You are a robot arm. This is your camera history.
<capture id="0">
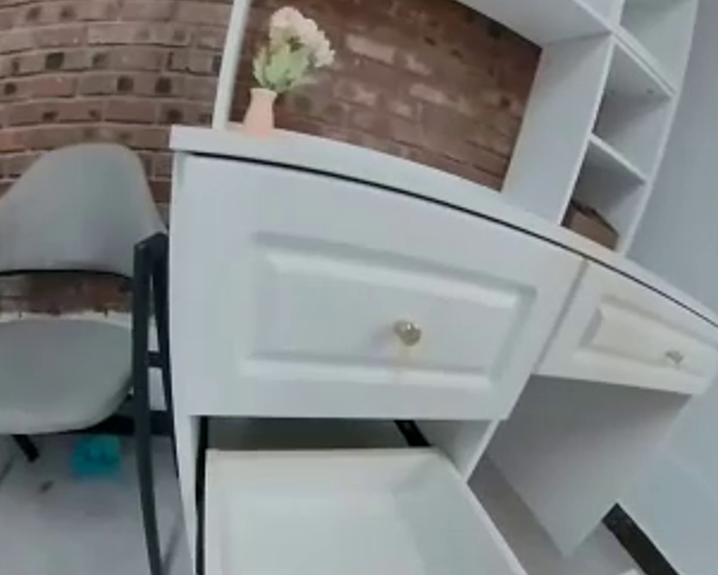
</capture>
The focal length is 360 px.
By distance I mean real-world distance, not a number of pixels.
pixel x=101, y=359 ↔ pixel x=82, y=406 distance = 141 millimetres
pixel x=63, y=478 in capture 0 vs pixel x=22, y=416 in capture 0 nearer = Pixel x=22, y=416 in capture 0
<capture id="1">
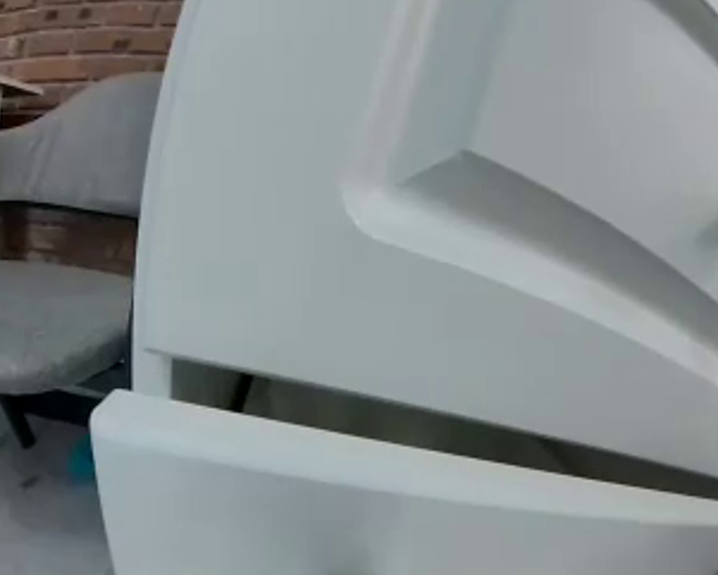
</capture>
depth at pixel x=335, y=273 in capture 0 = 297 millimetres
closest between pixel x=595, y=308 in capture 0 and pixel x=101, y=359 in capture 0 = Pixel x=595, y=308 in capture 0
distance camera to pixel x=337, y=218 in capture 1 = 95 millimetres
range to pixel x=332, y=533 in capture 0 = 390 millimetres
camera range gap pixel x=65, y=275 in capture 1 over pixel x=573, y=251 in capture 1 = 335 millimetres
